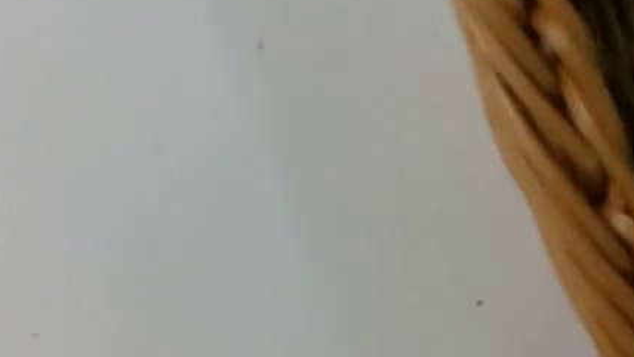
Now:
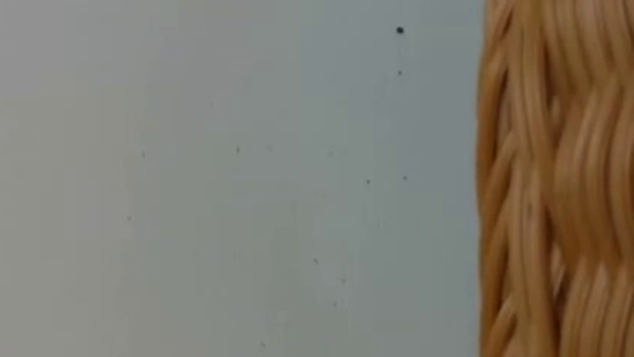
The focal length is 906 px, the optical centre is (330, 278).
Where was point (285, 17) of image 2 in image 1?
out of view
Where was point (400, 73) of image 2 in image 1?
out of view
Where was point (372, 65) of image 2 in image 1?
out of view
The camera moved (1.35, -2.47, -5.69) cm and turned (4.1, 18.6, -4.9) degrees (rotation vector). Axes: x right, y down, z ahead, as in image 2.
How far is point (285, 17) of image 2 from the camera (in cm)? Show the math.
Match in image 1: out of view, so can't triangulate
Estimated depth ~ 27.8 cm
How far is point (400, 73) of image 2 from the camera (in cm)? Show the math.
Match in image 1: out of view, so can't triangulate
Estimated depth ~ 29.5 cm
